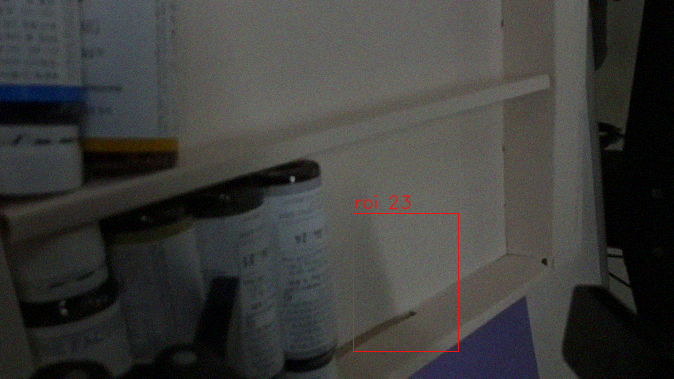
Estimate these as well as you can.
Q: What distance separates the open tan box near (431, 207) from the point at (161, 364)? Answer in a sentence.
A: The straight-line distance between the open tan box near (431, 207) and the point at (161, 364) is 17.7cm.
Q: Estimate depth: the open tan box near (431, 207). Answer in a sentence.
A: In camera coordinates, the open tan box near (431, 207) has a depth of 26.8cm.
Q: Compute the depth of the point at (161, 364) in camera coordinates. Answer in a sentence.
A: The estimated depth of the point at (161, 364) from the camera is 10.9cm.
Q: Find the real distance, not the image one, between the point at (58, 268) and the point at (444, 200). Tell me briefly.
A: Straight-line distance, the point at (58, 268) to the point at (444, 200): 18.5cm.
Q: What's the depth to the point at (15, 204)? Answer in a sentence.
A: The distance from the camera to the point at (15, 204) comes out to 11.9cm.
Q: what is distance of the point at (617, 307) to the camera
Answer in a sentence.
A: Relative to the camera, the point at (617, 307) sits at a depth of 14.4cm.
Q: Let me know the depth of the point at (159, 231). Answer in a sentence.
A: The distance from the camera to the point at (159, 231) is 14.2cm.
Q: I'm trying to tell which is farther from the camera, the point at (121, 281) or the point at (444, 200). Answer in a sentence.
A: Between the point at (121, 281) and the point at (444, 200), the greater distance from the camera belongs to the point at (444, 200).
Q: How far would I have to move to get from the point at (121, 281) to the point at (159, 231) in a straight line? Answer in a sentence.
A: The point at (121, 281) and the point at (159, 231) are 1.5cm apart.
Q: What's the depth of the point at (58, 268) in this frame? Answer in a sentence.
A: The point at (58, 268) sits 12.5cm from the camera.
